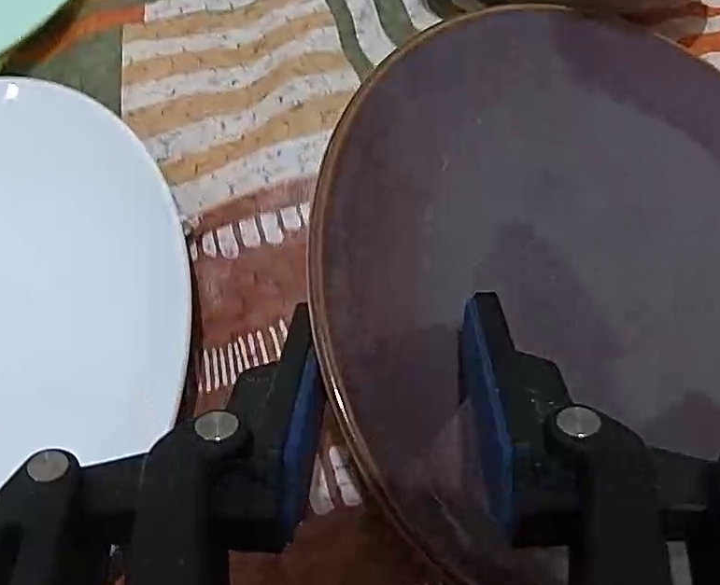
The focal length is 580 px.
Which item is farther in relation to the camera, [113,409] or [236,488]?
[113,409]

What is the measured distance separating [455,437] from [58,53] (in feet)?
0.67

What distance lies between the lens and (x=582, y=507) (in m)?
0.07

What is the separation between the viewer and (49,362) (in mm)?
146

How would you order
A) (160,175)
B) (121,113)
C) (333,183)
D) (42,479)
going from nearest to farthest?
(42,479)
(333,183)
(160,175)
(121,113)

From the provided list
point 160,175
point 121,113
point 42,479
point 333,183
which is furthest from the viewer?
point 121,113

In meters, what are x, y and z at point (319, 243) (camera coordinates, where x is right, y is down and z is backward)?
(-0.008, -0.010, -0.117)

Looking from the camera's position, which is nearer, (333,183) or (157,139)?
(333,183)

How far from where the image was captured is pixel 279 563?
125mm

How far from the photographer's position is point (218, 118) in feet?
0.59

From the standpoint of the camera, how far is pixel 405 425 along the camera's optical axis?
112 mm

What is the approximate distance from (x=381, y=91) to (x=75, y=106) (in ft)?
0.35

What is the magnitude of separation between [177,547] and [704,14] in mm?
278

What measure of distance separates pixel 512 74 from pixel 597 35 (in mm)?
40

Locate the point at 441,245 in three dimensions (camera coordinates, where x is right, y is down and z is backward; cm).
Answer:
(2.0, -1.1, -14.0)

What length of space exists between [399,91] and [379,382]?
0.08m

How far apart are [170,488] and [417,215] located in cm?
9.1

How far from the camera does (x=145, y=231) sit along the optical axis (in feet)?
0.51

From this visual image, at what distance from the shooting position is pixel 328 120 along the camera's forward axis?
0.17 meters

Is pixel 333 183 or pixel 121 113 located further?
pixel 121 113

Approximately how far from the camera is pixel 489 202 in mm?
149

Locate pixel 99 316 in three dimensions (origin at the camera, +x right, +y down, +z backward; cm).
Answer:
(-7.3, 1.0, -15.0)

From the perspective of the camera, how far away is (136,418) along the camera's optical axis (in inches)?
5.27
